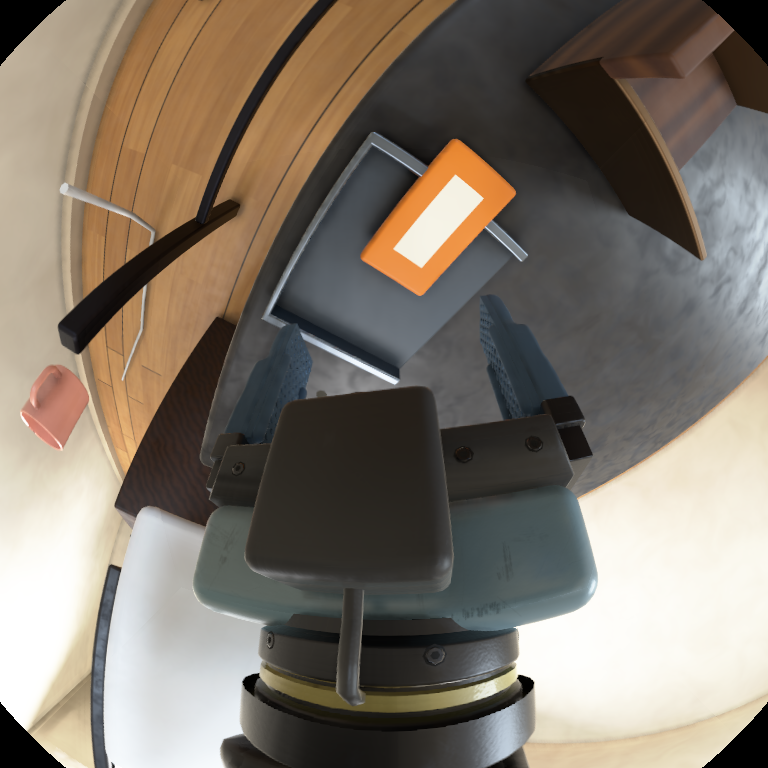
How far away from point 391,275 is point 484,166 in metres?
0.087

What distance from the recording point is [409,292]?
0.202 metres

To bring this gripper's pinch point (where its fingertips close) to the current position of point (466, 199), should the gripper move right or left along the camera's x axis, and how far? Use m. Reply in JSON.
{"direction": "right", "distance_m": 0.042}

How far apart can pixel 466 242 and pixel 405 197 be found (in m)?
0.044

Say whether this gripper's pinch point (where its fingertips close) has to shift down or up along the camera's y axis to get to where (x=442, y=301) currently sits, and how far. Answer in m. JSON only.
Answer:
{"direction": "up", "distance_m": 0.030}

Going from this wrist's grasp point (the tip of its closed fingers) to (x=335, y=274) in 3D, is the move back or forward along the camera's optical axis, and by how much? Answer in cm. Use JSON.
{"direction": "forward", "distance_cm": 3.6}

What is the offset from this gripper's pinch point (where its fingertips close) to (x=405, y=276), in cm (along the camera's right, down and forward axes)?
(1.0, -3.8, 2.1)

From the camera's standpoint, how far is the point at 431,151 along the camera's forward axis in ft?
0.455

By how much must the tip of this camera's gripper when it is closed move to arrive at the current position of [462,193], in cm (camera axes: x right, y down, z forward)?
(4.0, -7.6, -1.8)

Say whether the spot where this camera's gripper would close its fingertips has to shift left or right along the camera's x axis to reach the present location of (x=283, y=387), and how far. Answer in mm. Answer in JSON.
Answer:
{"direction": "left", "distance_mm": 48}

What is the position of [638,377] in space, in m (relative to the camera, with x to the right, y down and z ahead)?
(0.303, -0.008, 0.268)

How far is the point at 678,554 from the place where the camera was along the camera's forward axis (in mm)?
1337

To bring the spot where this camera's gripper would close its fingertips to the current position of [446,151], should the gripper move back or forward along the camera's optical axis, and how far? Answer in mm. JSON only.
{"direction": "back", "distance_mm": 34}

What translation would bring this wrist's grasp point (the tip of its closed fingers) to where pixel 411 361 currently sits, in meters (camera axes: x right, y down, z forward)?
(0.021, 0.009, 0.103)

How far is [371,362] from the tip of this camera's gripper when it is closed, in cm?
8.2

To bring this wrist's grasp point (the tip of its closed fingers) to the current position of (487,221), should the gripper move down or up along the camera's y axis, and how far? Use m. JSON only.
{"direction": "up", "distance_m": 0.065}

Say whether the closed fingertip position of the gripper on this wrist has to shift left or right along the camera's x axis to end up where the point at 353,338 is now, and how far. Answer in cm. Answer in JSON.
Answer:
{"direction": "left", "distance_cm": 2.7}

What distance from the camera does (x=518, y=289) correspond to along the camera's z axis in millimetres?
205

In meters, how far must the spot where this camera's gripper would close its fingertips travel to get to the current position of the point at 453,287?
0.073

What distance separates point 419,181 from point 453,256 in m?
0.050
